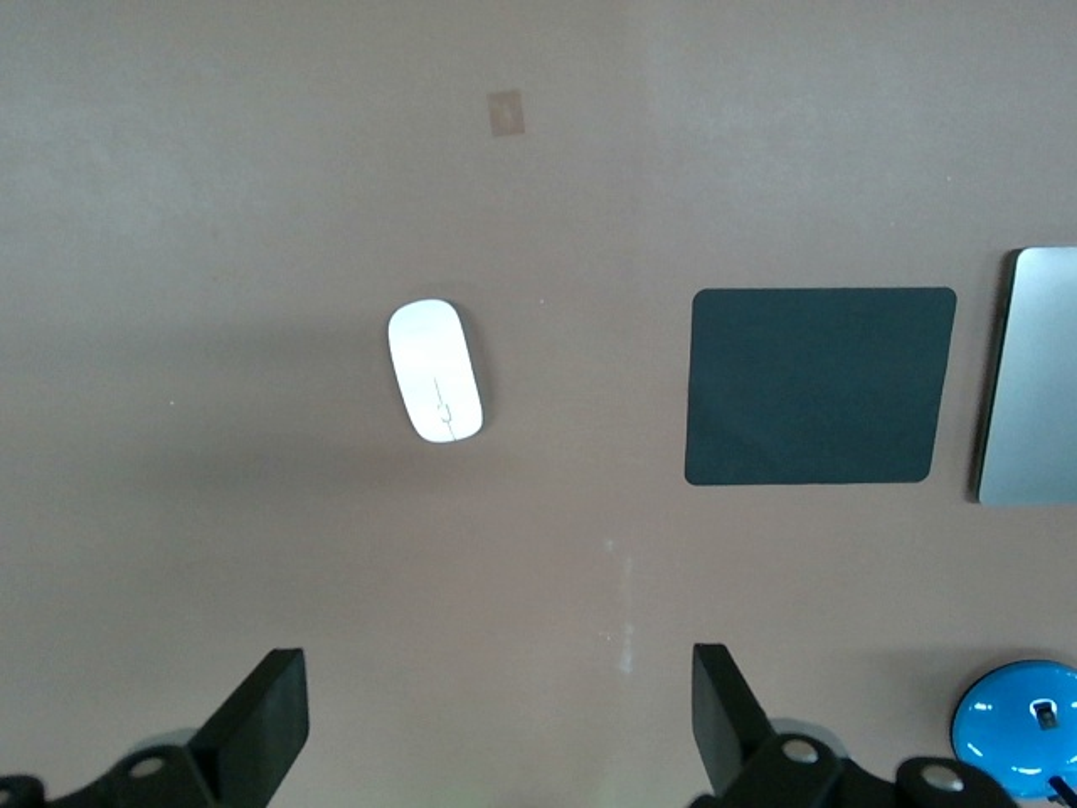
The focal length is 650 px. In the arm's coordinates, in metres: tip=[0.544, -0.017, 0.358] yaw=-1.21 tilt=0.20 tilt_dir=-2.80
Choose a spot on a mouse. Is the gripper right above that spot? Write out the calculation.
Mouse: pixel (435, 372)
Going straight down, the gripper lands at: (531, 357)
Gap right in the image ~ -0.074 m
Gap up in the image ~ -0.006 m
Image right, in the arm's axes = (cos(yaw), sin(yaw)) = (cos(-1.21), sin(-1.21)) = (0.353, -0.936)
Image up, in the arm's axes = (-sin(yaw), cos(yaw)) = (0.936, 0.353)
Move = gap right * image right + gap up * image up = -0.074 * (0.353, -0.936) + (-0.006) * (0.936, 0.353) = (-0.032, 0.067) m
New position = tip + move = (0.544, -0.017) + (-0.032, 0.067) = (0.512, 0.050) m
Distance to move = sqrt((-0.032)**2 + 0.067**2) = 0.074 m
Lined up (within 0.02 m)? 0.074 >= 0.02, so no
